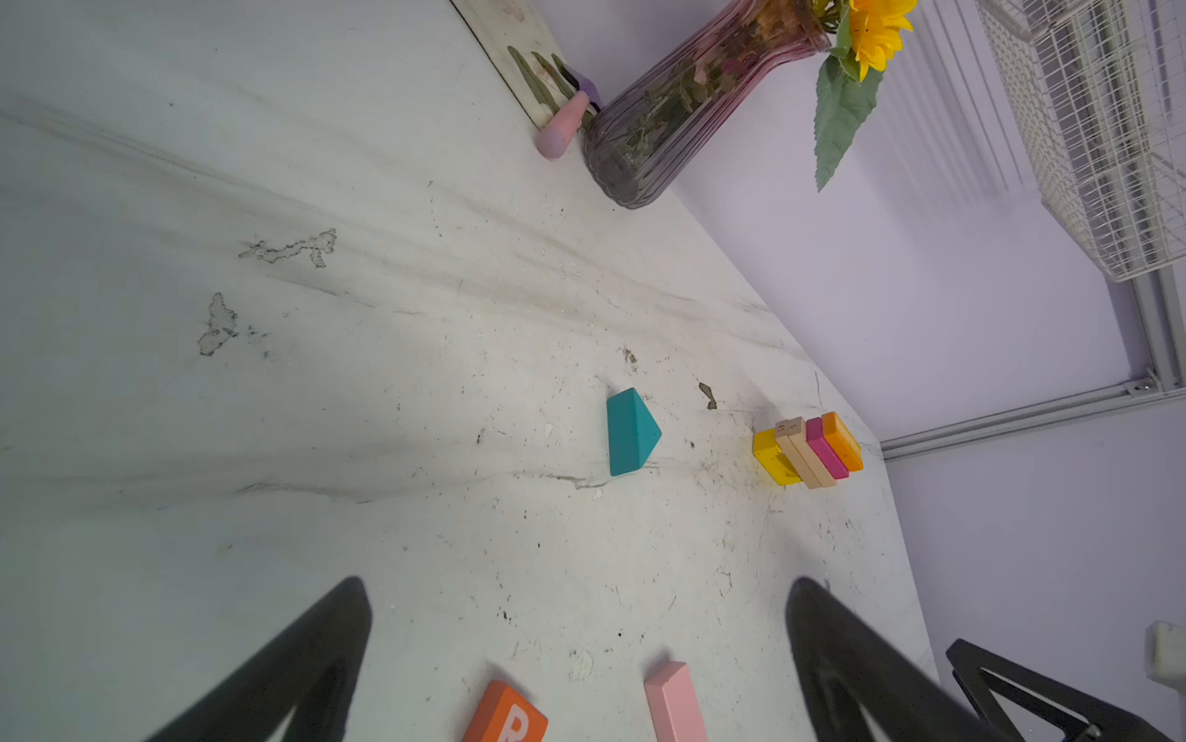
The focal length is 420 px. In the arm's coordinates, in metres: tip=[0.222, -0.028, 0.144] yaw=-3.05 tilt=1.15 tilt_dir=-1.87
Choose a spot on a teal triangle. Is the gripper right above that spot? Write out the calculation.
Teal triangle: pixel (636, 434)
Where the gripper would land: (376, 619)
Offset right in the picture ≈ 0.144 m
Offset up in the picture ≈ 0.108 m
Picture right, in the arm's axes = (cos(yaw), sin(yaw)) = (cos(-3.05), sin(-3.05)) = (-0.996, -0.091)
Picture up, in the arm's axes = (-sin(yaw), cos(yaw)) = (0.091, -0.996)
Move = offset right · picture right + offset up · picture up = 0.144 · (-0.996, -0.091) + 0.108 · (0.091, -0.996) = (-0.134, -0.121) m
New position = tip + move = (0.222, -0.028) + (-0.134, -0.121) = (0.088, -0.149) m
Distance to move = √((-0.134)² + (-0.121)²) = 0.181 m
Lined up (within 0.02 m)? 0.181 ≥ 0.02, so no
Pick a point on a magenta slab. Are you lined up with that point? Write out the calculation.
Magenta slab: pixel (817, 441)
Where the gripper would land: (376, 619)
Offset right in the picture ≈ 0.376 m
Offset up in the picture ≈ 0.148 m
Picture right, in the arm's axes = (cos(yaw), sin(yaw)) = (cos(-3.05), sin(-3.05)) = (-0.996, -0.091)
Picture up, in the arm's axes = (-sin(yaw), cos(yaw)) = (0.091, -0.996)
Move = offset right · picture right + offset up · picture up = 0.376 · (-0.996, -0.091) + 0.148 · (0.091, -0.996) = (-0.361, -0.182) m
New position = tip + move = (0.222, -0.028) + (-0.361, -0.182) = (-0.139, -0.210) m
Distance to move = √((-0.361)² + (-0.182)²) = 0.404 m
Lined up (within 0.02 m)? 0.404 ≥ 0.02, so no
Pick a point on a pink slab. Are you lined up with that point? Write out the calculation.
Pink slab: pixel (673, 704)
Where the gripper would land: (376, 619)
Offset right in the picture ≈ 0.180 m
Offset up in the picture ≈ -0.042 m
Picture right, in the arm's axes = (cos(yaw), sin(yaw)) = (cos(-3.05), sin(-3.05)) = (-0.996, -0.091)
Picture up, in the arm's axes = (-sin(yaw), cos(yaw)) = (0.091, -0.996)
Move = offset right · picture right + offset up · picture up = 0.180 · (-0.996, -0.091) + (-0.042) · (0.091, -0.996) = (-0.183, 0.025) m
New position = tip + move = (0.222, -0.028) + (-0.183, 0.025) = (0.039, -0.003) m
Distance to move = √((-0.183)² + 0.025²) = 0.185 m
Lined up (within 0.02 m)? 0.185 ≥ 0.02, so no
